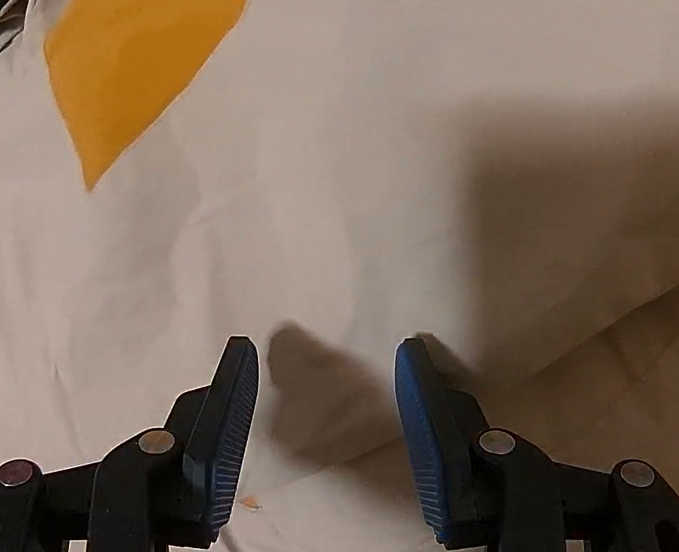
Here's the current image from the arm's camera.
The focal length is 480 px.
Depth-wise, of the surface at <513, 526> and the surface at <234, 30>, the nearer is the surface at <513, 526>.
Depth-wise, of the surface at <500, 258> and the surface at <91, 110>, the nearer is the surface at <500, 258>.
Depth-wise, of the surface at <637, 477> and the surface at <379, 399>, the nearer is the surface at <637, 477>.
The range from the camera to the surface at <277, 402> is 0.133m.
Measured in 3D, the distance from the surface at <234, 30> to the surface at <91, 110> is 0.059m.
